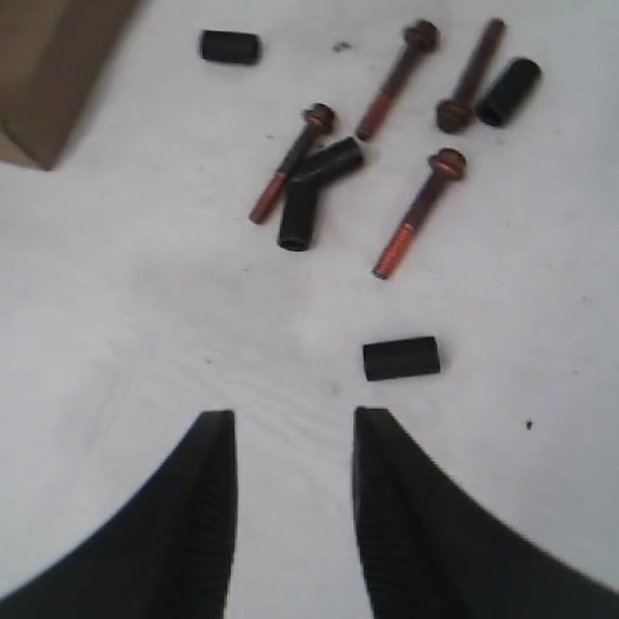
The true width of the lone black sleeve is two centimetres.
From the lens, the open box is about forty-two centimetres away.
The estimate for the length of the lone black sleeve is three centimetres.
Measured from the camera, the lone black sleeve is twenty-nine centimetres away.
